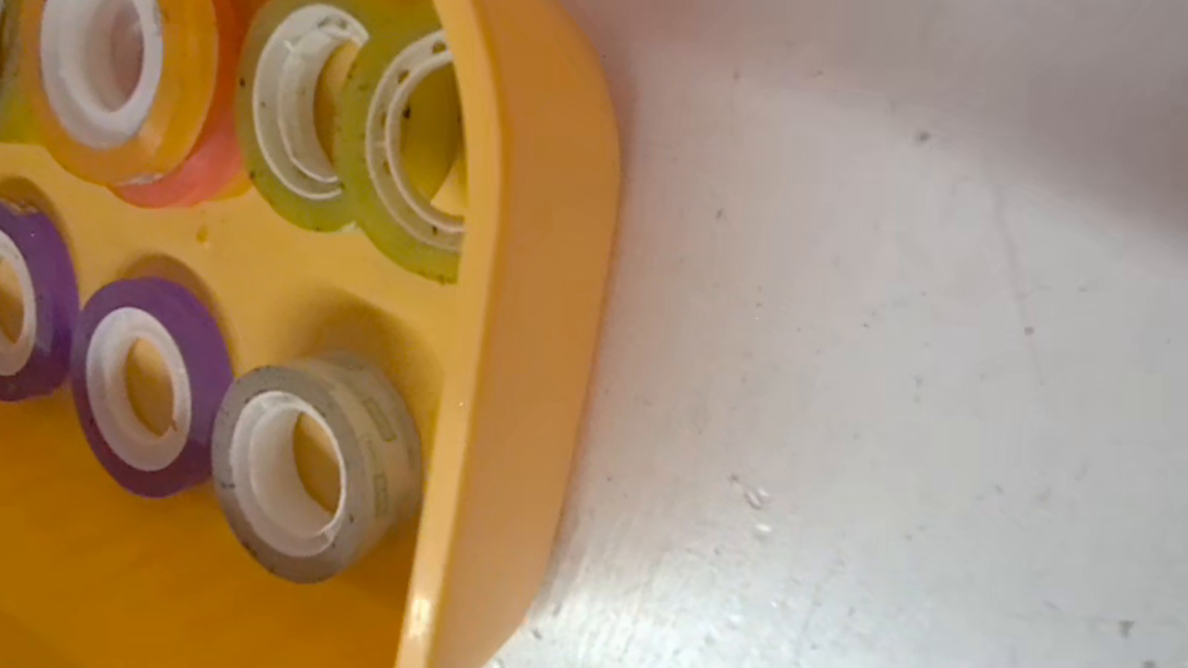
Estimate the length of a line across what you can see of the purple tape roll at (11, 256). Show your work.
True span ≈ 5.3 cm
Opposite edges: (10, 205), (10, 400)
Span in pixels = 400 - 205 = 195 px
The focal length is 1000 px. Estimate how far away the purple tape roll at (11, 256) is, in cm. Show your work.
Depth = focal length * true span / span in pixels = 1000 * 5.3 / 195 = 27.2 cm
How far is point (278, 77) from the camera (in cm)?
21.1
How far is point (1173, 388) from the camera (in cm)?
15.2
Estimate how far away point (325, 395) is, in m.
0.216
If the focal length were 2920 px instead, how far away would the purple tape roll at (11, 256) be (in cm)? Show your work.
Depth = focal length * true span / span in pixels = 2920 * 5.3 / 195 = 79.4 cm
